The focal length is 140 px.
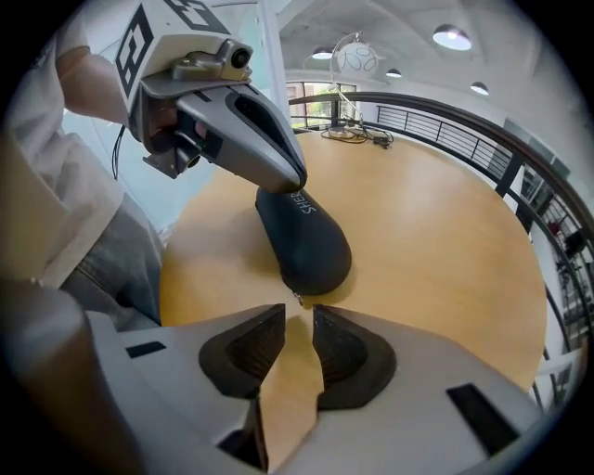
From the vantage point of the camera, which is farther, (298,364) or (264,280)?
(264,280)

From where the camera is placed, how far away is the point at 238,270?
163 mm

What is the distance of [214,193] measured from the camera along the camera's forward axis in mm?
303

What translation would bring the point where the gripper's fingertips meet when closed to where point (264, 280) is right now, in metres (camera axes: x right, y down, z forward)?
(-0.029, -0.003, 0.044)

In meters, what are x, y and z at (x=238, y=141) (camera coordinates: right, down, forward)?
(-0.035, -0.056, 0.070)

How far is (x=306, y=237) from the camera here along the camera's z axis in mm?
106

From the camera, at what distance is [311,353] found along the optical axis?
0.100 metres

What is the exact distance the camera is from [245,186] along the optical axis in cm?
29.8

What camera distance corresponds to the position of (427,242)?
152mm

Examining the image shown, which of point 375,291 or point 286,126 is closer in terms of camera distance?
point 286,126

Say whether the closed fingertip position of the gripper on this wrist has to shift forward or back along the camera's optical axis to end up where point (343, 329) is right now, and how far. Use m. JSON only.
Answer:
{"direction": "back", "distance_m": 0.041}

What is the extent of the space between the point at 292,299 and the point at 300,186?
0.348 feet

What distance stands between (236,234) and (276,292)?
0.114 m

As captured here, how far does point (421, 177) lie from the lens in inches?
10.17

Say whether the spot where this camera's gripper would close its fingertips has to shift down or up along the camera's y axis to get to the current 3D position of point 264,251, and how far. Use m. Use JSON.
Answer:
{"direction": "up", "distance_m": 0.033}

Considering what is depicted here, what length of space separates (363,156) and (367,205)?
0.233 meters

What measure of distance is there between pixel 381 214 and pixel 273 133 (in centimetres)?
18.3

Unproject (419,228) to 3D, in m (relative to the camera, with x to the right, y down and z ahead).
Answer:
(0.178, -0.011, 0.168)

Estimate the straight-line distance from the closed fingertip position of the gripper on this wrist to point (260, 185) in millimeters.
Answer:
94

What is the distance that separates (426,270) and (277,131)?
0.212 meters

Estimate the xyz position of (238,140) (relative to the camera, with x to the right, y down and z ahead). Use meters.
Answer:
(-0.035, -0.056, 0.070)

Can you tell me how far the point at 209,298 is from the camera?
142 mm

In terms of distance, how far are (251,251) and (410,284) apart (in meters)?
0.194

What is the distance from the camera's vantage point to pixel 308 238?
0.349ft

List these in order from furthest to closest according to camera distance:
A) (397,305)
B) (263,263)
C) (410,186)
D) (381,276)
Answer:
(410,186), (263,263), (381,276), (397,305)

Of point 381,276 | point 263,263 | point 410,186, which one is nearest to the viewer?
point 381,276
